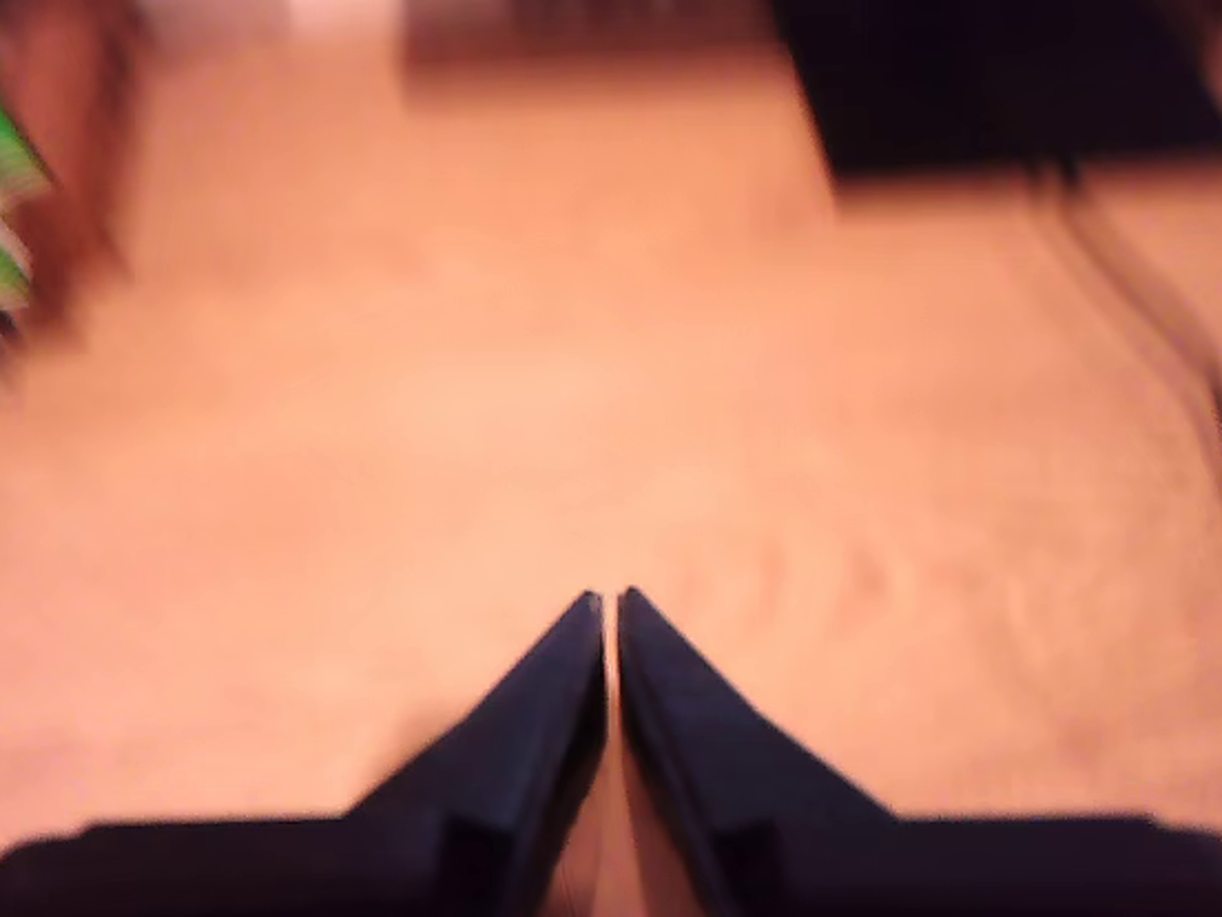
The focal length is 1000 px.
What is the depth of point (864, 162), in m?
0.426
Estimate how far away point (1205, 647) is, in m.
0.301
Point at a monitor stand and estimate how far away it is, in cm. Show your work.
Location: (961, 58)
Edges: (777, 25), (1151, 6)
Span in the image = √((1151 − 777)² + (25 − 6)²) = 374 px
Actual span ≈ 18.5 cm
Distance from the camera = focal length × actual span / span in the image = 1000 × 18.5 / 374 = 49.5 cm
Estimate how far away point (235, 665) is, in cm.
29.7
